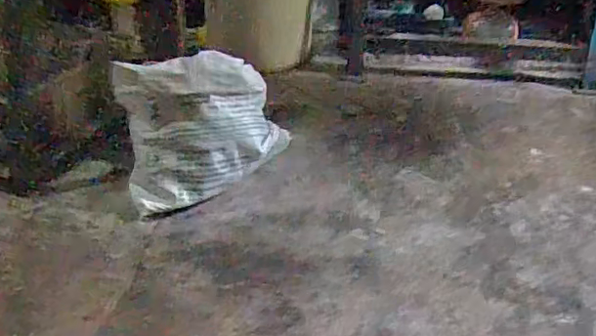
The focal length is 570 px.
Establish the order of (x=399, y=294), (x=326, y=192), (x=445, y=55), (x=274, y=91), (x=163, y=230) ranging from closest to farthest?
(x=399, y=294), (x=163, y=230), (x=326, y=192), (x=274, y=91), (x=445, y=55)

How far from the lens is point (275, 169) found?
1251mm

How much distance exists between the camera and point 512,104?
1.66m

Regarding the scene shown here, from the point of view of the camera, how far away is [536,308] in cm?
97.5

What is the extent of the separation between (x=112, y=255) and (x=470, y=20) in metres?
1.40

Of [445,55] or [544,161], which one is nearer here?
[544,161]

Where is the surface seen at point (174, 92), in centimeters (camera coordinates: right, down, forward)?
(-24.2, -14.8, 112.7)

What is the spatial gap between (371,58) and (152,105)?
98.0 cm

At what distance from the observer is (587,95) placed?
164.9cm

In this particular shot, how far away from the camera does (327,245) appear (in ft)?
3.66

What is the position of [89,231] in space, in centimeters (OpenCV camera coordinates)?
(-40.3, 12.4, 111.0)

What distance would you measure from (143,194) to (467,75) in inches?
45.09

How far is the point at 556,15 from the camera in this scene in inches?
71.02

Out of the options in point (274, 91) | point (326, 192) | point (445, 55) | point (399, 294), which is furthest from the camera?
point (445, 55)

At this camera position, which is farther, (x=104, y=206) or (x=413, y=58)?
(x=413, y=58)

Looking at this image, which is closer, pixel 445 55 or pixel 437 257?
pixel 437 257

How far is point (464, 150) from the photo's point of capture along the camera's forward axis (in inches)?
56.55

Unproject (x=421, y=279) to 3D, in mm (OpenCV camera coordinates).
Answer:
(225, 203, 1045)

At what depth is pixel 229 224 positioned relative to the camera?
3.758ft

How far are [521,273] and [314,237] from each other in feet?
1.29

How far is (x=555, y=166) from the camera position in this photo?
1441 mm

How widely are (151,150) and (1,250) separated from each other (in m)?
0.32

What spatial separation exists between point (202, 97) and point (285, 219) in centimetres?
29.5
